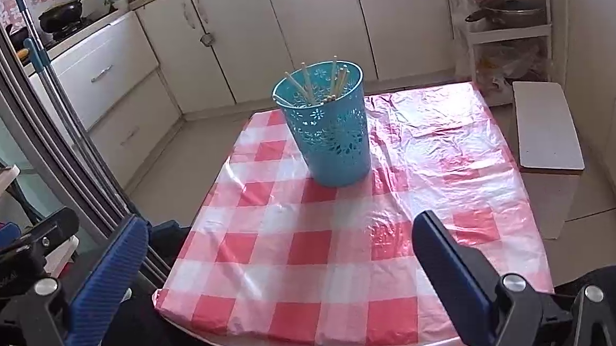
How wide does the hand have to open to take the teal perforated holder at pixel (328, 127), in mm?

110 millimeters

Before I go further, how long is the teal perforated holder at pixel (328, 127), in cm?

19.4 centimeters

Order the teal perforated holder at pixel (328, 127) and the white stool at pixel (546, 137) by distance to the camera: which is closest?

the teal perforated holder

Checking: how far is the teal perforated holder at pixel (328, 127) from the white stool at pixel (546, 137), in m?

0.589 meters

